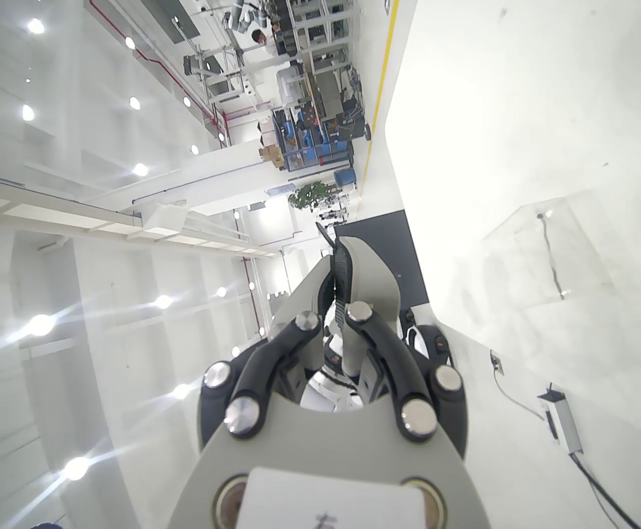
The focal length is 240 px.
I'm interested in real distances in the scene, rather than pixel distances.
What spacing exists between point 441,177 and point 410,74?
227mm

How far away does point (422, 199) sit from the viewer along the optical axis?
58.2cm

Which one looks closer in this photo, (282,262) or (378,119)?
(378,119)

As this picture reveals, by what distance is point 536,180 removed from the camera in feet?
0.814

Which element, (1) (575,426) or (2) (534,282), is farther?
(1) (575,426)

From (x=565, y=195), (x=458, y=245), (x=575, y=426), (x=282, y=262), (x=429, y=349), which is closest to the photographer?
(x=565, y=195)

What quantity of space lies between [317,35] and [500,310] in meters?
4.076

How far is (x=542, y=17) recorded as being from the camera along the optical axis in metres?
0.185

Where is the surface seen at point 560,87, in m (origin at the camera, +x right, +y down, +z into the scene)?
(0.204, -0.147, 0.193)

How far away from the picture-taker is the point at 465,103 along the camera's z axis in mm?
332

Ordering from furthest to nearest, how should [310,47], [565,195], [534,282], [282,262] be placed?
1. [282,262]
2. [310,47]
3. [534,282]
4. [565,195]

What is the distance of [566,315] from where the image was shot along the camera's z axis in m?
0.246

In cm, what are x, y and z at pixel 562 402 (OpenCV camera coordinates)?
(110.9, 70.5, 105.7)

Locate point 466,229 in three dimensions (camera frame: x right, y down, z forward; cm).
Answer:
(24.1, -4.4, 41.4)

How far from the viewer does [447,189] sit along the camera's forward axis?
0.445 meters

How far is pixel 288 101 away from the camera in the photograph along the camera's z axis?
154.94 inches

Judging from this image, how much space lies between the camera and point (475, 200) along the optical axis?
36.9cm

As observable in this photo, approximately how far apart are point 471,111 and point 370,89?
345.3cm

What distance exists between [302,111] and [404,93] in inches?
165.18

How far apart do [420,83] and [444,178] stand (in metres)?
0.188

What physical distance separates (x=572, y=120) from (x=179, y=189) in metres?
5.775

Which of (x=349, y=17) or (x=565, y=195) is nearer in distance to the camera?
(x=565, y=195)

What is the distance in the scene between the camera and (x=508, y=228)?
0.309 meters
